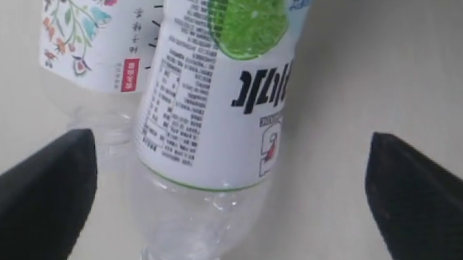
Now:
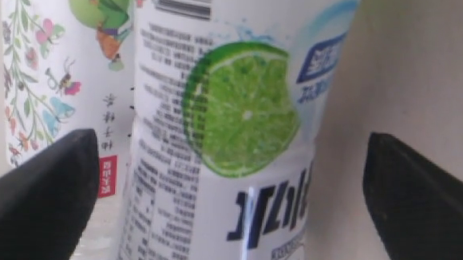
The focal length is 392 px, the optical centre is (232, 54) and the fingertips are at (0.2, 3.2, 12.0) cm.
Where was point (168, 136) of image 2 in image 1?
[195, 29]
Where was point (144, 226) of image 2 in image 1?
[169, 98]
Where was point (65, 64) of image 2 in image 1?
out of view
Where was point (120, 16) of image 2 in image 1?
out of view
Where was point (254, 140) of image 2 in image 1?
[257, 33]
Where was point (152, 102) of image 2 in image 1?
[184, 5]
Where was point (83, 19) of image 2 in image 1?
out of view
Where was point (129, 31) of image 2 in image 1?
out of view
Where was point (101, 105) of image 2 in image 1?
[132, 16]
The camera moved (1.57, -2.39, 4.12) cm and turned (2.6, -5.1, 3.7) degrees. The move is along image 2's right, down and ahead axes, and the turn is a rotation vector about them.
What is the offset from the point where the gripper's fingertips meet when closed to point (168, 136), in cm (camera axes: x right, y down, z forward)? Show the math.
Match in image 1: (195, 29)
Lens distortion: small
Without the rotation = (195, 29) rotated by (-2.6, 5.1, -3.7) degrees = (229, 48)
Shift in y = 48 - 136 = -88 px
Pixels from centre = 48 - 54 = -6 px
Depth = (focal length · move down - pixels from centre · move ahead) / shift = (392 · (-2.39) - (-6) · 4.12) / (-88) = (-936.88 - (-24.72)) / (-88) = -912.16 / (-88) = 10.4 cm
Right of the camera = (x - centre x) · depth / focal length = (168 - 232) · 10.4 / 392 = -1.7 cm
Down from the camera = (y - centre y) · depth / focal length = (136 - 54) · 10.4 / 392 = 2.2 cm
From the fingertips = (right, down, depth) - fingertips = (-1.7, 2.2, 10.4) - (0.2, 3.2, 12.0) = (-1.9, -1.0, -1.6) cm
Would the fingertips close on that exact spot? maybe
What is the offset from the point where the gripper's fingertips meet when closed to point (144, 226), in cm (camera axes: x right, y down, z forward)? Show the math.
Match in image 1: (169, 98)
Lens distortion: small
Without the rotation = (169, 98) rotated by (-2.6, 5.1, -3.7) degrees = (208, 118)
Shift in y = 118 - 226 = -108 px
Pixels from centre = 118 - 54 = 64 px
Depth = (focal length · move down - pixels from centre · move ahead) / shift = (392 · (-2.39) - 64 · 4.12) / (-108) = (-936.88 - 263.68) / (-108) = -1200.56 / (-108) = 11.1 cm
Right of the camera = (x - centre x) · depth / focal length = (144 - 232) · 11.1 / 392 = -2.5 cm
Down from the camera = (y - centre y) · depth / focal length = (226 - 54) · 11.1 / 392 = 4.9 cm
From the fingertips = (right, down, depth) - fingertips = (-2.5, 4.9, 11.1) - (0.2, 3.2, 12.0) = (-2.7, 1.7, -0.9) cm
Would the fingertips close on that exact spot? maybe
